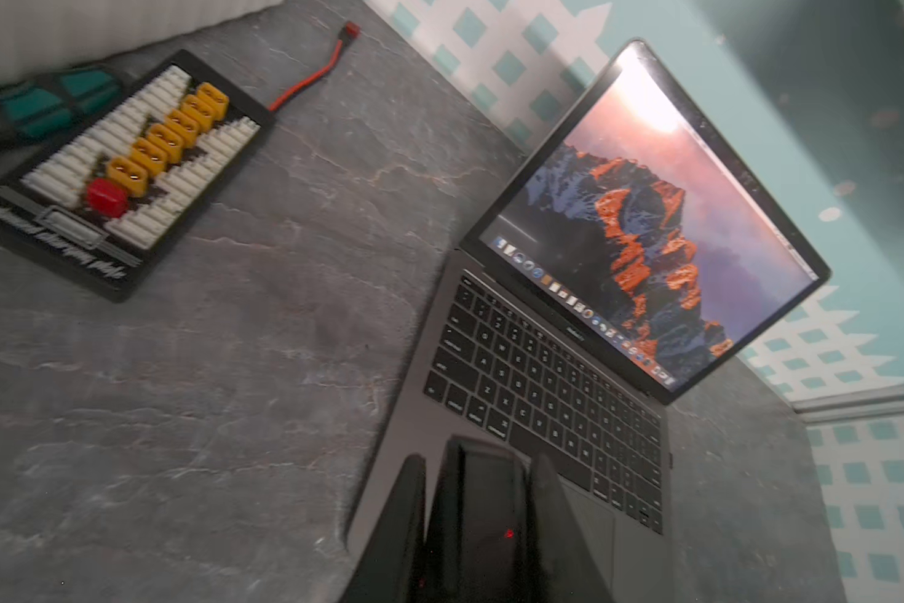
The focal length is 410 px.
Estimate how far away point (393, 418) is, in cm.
26.7
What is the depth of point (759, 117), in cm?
44.5
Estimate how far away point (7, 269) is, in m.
0.189
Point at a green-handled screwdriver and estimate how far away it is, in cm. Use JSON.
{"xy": [50, 102], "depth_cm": 20.4}
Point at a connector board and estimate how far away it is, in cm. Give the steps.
Location: (95, 207)
Edge pixels: (37, 261), (209, 66)
Size in pixels = sqrt((209 - 37)^2 + (261 - 66)^2) = 260 px
Physical size: about 14.1 cm
Distance from the camera = focal length * physical size / size in pixels = 410 * 14.1 / 260 = 22.2 cm
